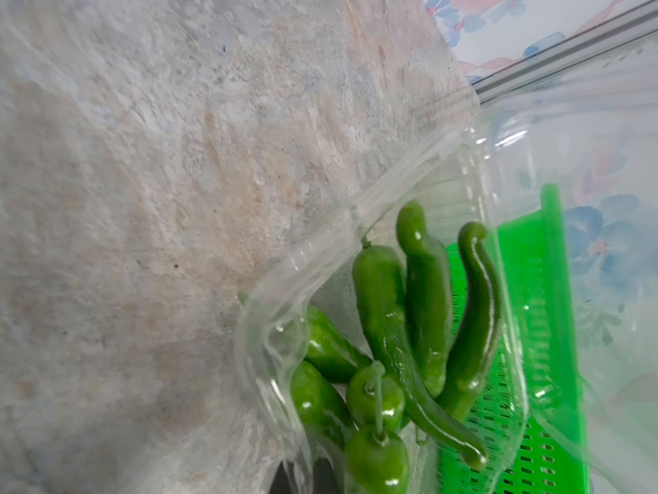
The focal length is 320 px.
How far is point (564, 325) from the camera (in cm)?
21.6
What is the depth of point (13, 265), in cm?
7.9
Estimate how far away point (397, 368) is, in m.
0.13
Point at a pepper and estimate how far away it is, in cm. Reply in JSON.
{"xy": [430, 301], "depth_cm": 13.0}
